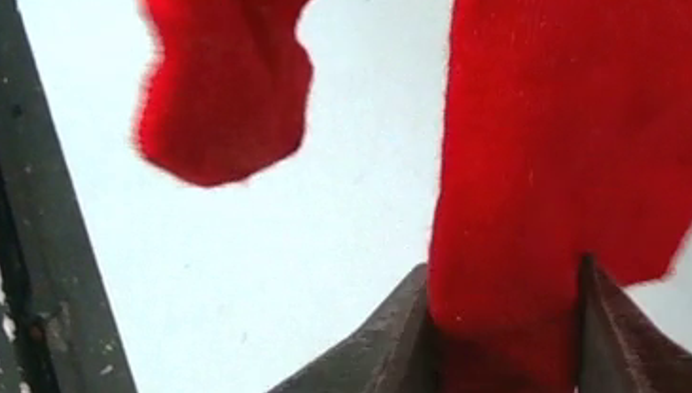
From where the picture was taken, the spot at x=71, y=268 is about 41.6 cm away.
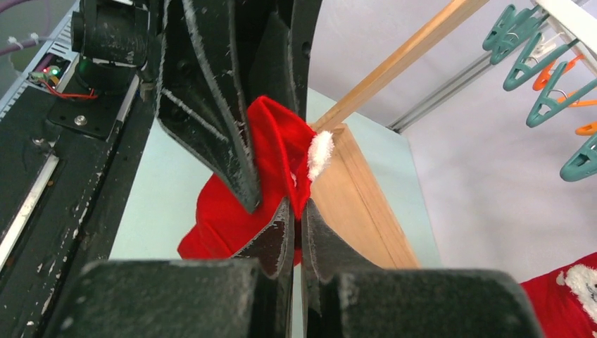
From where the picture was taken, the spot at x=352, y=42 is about 75.5 cm away.
